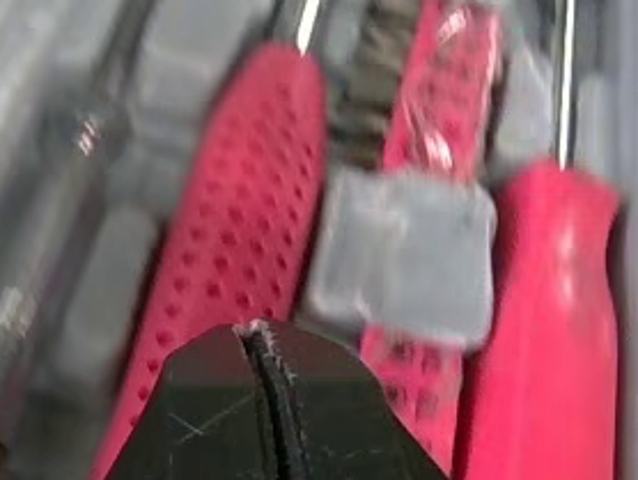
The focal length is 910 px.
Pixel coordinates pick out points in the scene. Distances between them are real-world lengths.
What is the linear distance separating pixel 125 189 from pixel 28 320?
0.03 metres

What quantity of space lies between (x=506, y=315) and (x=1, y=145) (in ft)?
0.28

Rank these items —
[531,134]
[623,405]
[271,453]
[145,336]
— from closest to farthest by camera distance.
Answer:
1. [271,453]
2. [145,336]
3. [623,405]
4. [531,134]

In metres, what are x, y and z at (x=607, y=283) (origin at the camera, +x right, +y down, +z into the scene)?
(0.049, 0.008, 0.168)

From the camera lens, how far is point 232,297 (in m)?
0.14

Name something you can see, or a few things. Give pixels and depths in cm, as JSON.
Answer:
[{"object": "hammer", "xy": [232, 196], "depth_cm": 14.4}, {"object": "screwdriver", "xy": [542, 354], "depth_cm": 14.7}]

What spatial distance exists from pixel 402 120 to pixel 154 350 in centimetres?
6.8

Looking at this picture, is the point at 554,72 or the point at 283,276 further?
the point at 554,72

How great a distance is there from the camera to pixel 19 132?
0.15 meters

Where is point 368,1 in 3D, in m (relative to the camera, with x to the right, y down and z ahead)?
(0.009, -0.047, 0.185)

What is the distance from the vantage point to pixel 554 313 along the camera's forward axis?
15.2cm

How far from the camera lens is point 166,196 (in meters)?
0.15

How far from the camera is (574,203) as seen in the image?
0.17 metres

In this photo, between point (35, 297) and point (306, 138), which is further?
point (306, 138)

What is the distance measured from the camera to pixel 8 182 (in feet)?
0.46

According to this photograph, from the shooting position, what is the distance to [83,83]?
0.16 metres

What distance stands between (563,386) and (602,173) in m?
0.06

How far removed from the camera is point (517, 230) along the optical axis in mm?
164
